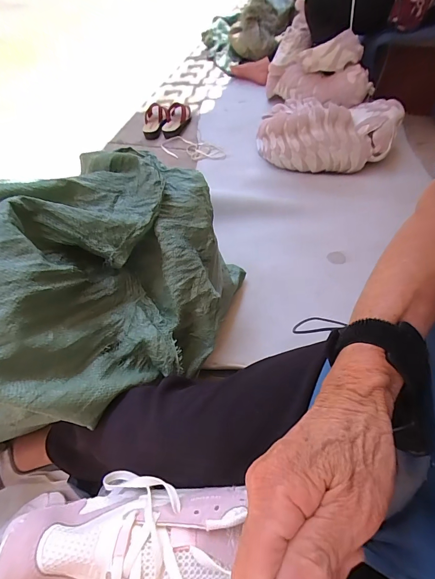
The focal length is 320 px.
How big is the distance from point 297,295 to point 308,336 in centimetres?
11.3

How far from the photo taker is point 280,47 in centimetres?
139.9

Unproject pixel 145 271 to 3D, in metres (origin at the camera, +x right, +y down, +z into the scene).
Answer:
(-0.131, -0.032, 0.587)

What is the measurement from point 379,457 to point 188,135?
4.983 ft

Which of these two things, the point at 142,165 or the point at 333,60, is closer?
the point at 142,165

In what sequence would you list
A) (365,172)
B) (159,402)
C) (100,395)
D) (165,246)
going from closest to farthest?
(159,402)
(100,395)
(165,246)
(365,172)

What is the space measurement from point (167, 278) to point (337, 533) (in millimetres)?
428

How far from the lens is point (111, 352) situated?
0.494 metres

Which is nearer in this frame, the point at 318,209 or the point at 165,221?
the point at 165,221

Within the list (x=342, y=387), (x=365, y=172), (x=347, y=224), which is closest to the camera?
(x=342, y=387)

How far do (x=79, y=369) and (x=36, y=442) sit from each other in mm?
230

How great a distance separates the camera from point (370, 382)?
18.5cm

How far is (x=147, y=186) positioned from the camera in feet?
1.838

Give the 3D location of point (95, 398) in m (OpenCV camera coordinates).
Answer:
(-0.149, 0.134, 0.395)

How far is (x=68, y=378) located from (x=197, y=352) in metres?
0.228

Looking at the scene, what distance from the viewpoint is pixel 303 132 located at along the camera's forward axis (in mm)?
1062

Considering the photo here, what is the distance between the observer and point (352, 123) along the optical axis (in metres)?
1.067

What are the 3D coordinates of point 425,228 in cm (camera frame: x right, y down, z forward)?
(16.3, -4.8, 25.4)

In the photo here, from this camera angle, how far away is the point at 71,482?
1.790 ft

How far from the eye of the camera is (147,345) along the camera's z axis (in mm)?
496

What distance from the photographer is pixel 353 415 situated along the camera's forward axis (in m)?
0.174

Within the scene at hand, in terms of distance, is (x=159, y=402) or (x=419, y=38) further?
(x=419, y=38)

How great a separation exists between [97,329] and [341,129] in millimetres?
966
